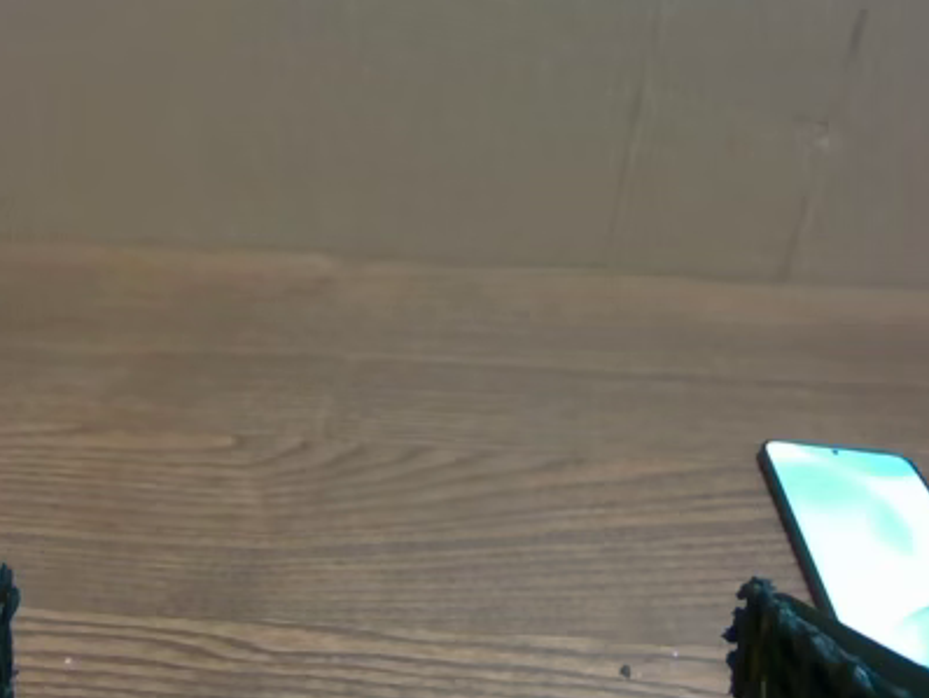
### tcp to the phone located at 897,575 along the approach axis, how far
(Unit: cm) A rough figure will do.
18

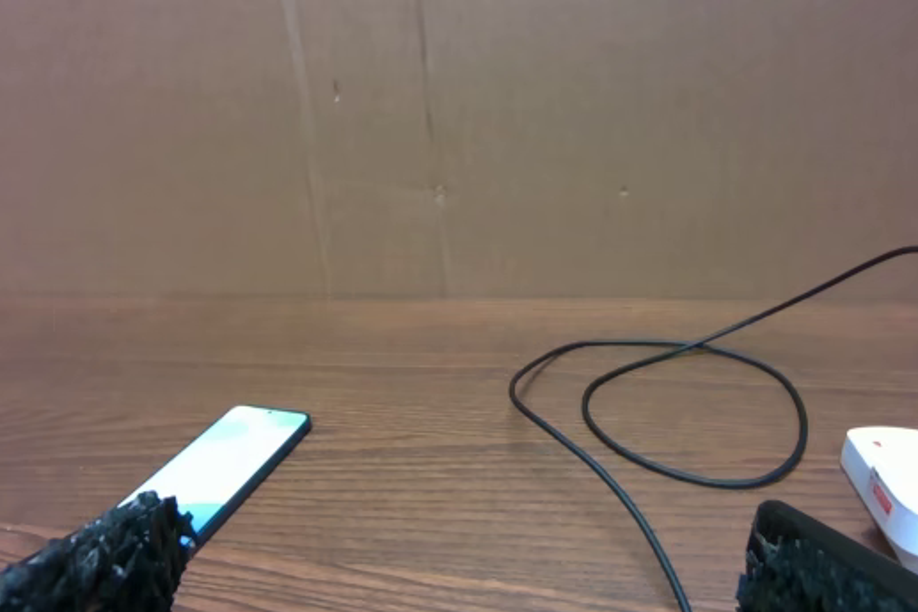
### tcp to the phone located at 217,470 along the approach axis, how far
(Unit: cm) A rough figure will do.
24

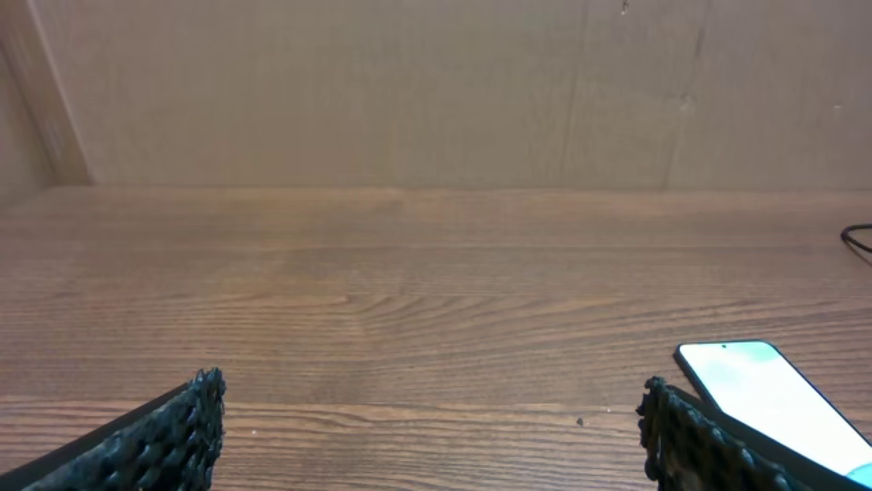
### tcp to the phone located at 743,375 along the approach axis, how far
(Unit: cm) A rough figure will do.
17

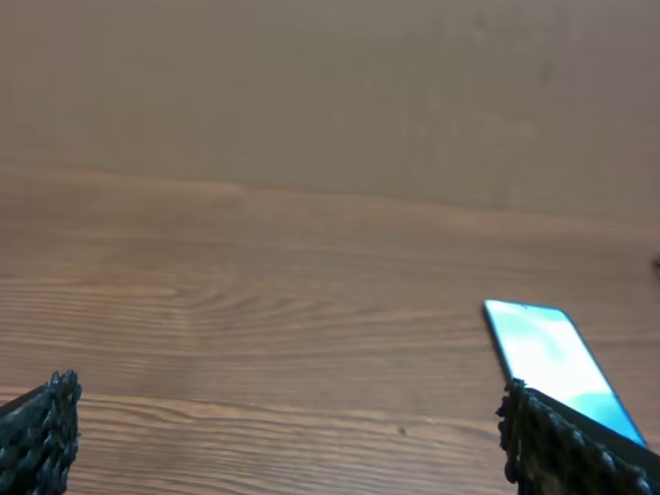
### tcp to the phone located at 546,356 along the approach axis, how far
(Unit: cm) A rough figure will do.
21

